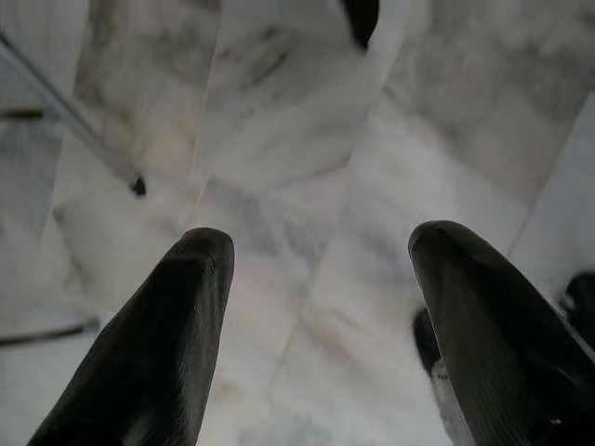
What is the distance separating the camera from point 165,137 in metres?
0.781

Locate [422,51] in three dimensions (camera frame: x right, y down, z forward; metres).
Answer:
(0.208, -0.300, 0.660)

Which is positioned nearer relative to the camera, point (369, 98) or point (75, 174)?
point (369, 98)

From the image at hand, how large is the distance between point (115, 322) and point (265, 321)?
0.673m

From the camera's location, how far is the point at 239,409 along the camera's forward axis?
0.726 m

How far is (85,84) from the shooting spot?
0.843 meters

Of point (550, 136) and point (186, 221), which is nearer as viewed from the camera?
point (550, 136)

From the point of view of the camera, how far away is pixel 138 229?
0.796 m

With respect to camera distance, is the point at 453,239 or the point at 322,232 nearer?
the point at 453,239

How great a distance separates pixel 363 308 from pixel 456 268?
61.8cm

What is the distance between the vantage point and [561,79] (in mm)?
618

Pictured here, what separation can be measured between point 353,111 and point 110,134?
0.531 meters

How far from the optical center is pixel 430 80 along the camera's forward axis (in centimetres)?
65.7

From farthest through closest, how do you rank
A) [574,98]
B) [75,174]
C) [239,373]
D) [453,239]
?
1. [75,174]
2. [239,373]
3. [574,98]
4. [453,239]

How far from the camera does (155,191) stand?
0.783m

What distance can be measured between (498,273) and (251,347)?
699mm

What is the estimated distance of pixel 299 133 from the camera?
0.699 meters

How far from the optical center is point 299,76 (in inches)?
27.62

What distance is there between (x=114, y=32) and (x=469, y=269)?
0.978 metres

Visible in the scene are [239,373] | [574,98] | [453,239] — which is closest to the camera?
[453,239]

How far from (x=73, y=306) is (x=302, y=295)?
528 mm

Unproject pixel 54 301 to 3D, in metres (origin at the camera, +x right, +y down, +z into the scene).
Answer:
(-0.557, 0.174, 0.845)

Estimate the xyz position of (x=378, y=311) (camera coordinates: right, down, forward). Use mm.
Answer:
(134, 155, 671)
